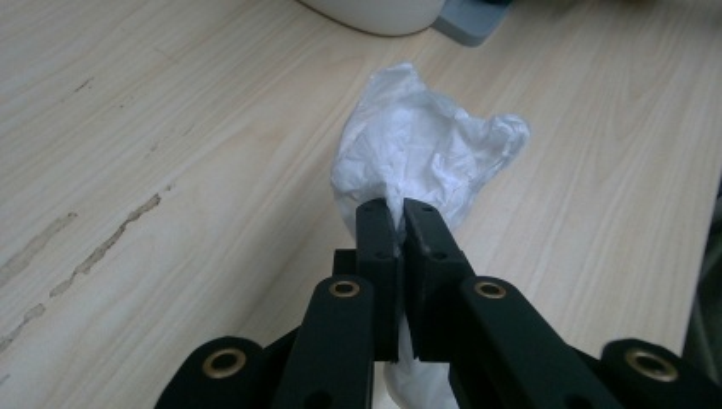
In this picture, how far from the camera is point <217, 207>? 186 millimeters
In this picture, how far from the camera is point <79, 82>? 204 millimeters
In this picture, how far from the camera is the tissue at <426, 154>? 137 millimeters
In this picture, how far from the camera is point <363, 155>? 131 millimeters
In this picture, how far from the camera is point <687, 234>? 217 millimeters
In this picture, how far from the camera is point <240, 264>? 176 millimeters
